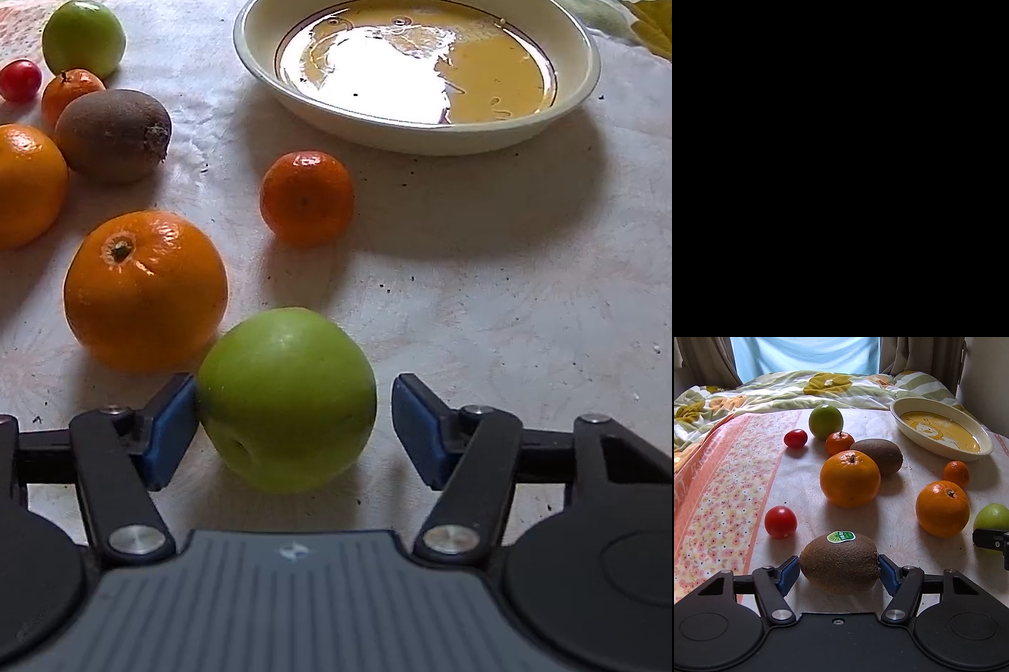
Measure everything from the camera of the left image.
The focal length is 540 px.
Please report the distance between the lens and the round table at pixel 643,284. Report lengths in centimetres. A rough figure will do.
19 centimetres

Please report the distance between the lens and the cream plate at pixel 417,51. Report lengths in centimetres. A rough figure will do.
29 centimetres

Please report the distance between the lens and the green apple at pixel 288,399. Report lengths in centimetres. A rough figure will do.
12 centimetres

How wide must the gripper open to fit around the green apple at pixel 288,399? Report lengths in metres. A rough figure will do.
0.04 metres

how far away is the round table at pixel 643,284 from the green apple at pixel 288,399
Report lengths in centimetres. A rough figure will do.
17 centimetres

